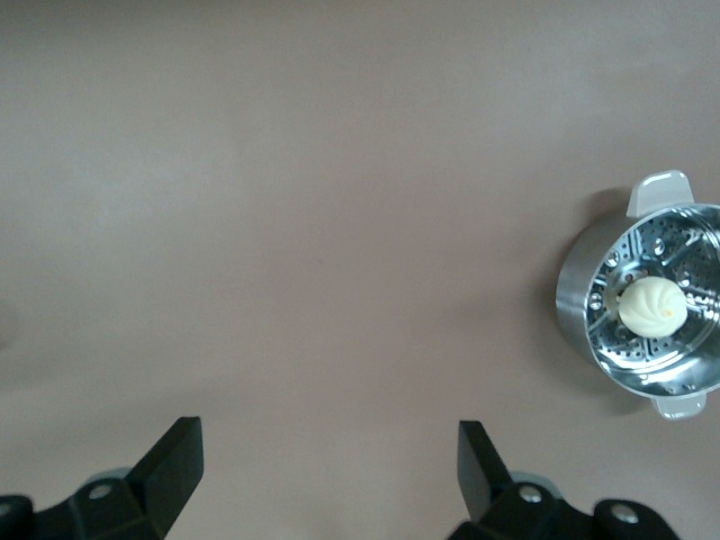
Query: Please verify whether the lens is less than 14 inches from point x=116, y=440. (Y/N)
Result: N.
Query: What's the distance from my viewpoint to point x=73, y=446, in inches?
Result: Close to 23.9 inches.
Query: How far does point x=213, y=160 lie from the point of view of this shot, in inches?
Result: 21.2 inches from the camera.
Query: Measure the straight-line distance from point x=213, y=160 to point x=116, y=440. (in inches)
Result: Looks like 16.4 inches.
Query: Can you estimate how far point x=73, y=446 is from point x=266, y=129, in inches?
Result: Around 20.3 inches, point to point.
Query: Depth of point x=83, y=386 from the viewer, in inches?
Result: 23.3 inches or so.
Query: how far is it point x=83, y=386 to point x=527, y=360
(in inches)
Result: It's about 24.1 inches.
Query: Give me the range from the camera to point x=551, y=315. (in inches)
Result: 23.3 inches from the camera.
